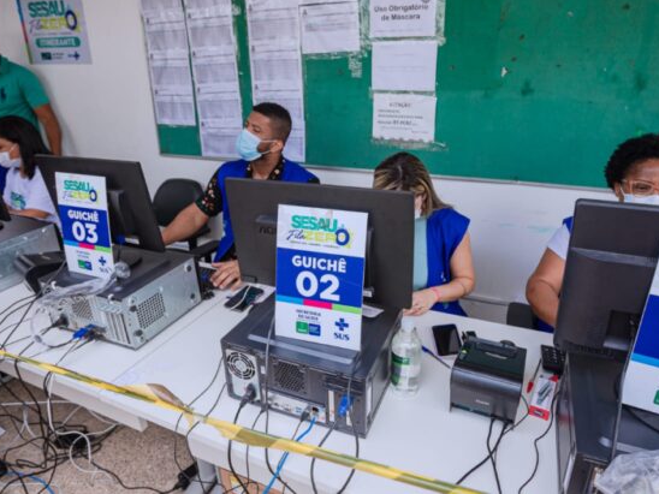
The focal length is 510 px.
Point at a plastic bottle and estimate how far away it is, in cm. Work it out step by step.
Pixel: (405, 359)
Endpoints: (404, 396), (407, 316)
Apparent size = √((407 − 404)² + (396 − 316)²) = 80 px
Physical size ≈ 17.9 cm
Distance from the camera = focal length × physical size / apparent size = 510 × 17.9 / 80 = 114.1 cm
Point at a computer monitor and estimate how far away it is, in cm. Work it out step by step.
Pixel: (334, 197)
Endpoints: (231, 209), (411, 250)
Apparent size = √((411 − 231)² + (250 − 209)²) = 185 px
Physical size ≈ 41.1 cm
Distance from the camera = focal length × physical size / apparent size = 510 × 41.1 / 185 = 113.3 cm
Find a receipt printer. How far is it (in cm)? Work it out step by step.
Pixel: (488, 378)
Endpoints: (485, 415), (491, 341)
Apparent size = √((491 − 485)² + (415 − 341)²) = 74 px
Physical size ≈ 15.8 cm
Distance from the camera = focal length × physical size / apparent size = 510 × 15.8 / 74 = 108.9 cm
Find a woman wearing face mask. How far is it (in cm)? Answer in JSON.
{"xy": [630, 184], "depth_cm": 147.3}
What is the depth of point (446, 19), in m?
1.980
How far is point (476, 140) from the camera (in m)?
2.095
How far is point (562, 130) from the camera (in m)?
1.957
